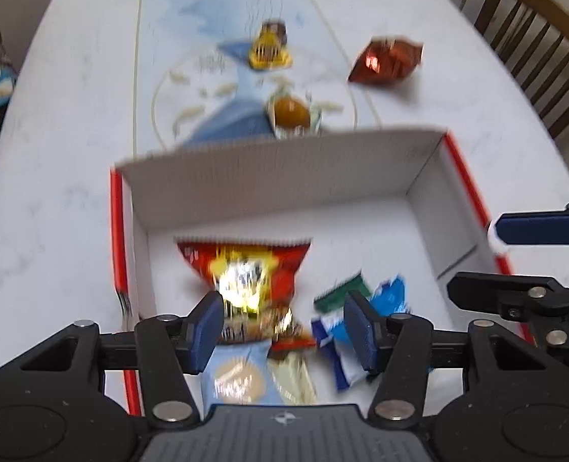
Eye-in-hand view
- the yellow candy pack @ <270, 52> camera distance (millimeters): 452
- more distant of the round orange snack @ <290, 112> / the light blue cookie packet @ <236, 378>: round orange snack
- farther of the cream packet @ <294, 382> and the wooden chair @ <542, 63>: wooden chair
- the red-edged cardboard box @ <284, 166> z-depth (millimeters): 308
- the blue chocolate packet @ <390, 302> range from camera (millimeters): 274
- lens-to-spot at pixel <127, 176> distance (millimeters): 266
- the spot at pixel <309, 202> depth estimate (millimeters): 367
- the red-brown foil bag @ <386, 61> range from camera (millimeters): 429
